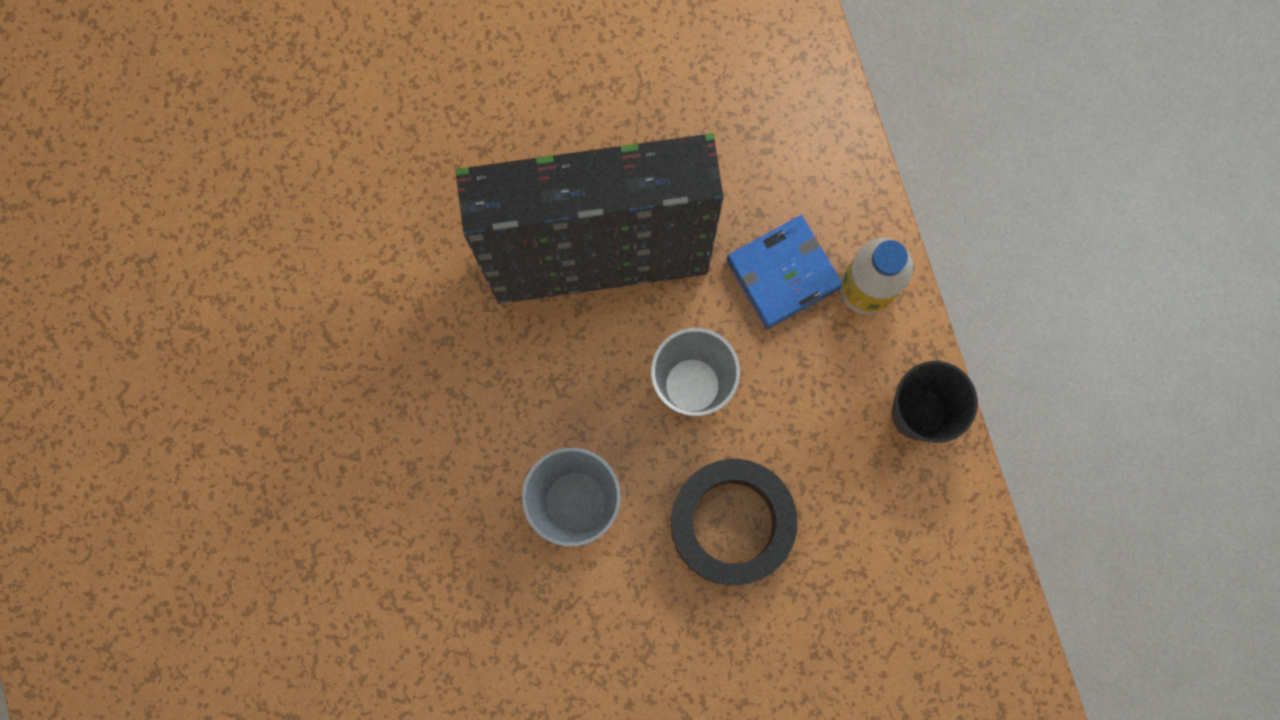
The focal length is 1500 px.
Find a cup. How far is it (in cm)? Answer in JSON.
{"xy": [571, 496], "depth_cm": 140.9}
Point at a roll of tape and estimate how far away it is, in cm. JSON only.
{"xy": [775, 504], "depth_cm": 136.3}
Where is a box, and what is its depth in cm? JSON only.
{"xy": [593, 217], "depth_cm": 116.5}
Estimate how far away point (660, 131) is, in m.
1.467
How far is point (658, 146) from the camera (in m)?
1.168
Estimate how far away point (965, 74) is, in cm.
221.5
